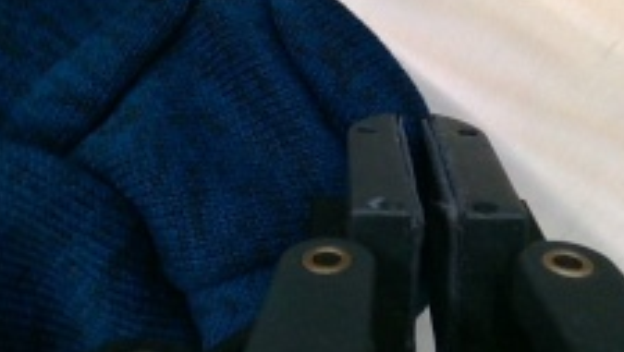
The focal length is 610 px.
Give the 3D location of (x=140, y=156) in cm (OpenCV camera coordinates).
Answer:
(-3.2, -0.4, 11.4)

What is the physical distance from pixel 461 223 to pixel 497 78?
11.8cm

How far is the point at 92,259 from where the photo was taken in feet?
0.359

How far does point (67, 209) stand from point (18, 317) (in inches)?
0.78

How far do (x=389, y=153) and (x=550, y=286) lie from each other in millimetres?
32

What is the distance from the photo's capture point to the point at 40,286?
0.363ft

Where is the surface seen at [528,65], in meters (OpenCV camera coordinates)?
(0.067, -0.034, 0.180)

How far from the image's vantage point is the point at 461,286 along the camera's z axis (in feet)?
0.247

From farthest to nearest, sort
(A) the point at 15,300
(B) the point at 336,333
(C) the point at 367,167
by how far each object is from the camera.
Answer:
(A) the point at 15,300, (C) the point at 367,167, (B) the point at 336,333

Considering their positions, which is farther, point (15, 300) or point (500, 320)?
point (15, 300)

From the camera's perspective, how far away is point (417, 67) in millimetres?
183

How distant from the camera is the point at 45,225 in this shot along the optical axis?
0.362ft

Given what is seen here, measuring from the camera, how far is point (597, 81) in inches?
6.95

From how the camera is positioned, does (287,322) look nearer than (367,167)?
Yes

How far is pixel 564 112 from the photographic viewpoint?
17.4 cm

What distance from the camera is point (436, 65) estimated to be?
0.183 meters

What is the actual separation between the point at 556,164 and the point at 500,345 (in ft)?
0.350

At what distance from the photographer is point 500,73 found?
18.0 centimetres

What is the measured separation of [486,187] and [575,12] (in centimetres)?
13.5

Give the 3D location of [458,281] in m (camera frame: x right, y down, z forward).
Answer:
(0.018, 0.013, 0.075)

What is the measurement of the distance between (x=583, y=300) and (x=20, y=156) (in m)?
0.099

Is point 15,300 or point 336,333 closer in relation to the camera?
point 336,333

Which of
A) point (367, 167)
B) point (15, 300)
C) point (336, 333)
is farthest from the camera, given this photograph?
point (15, 300)
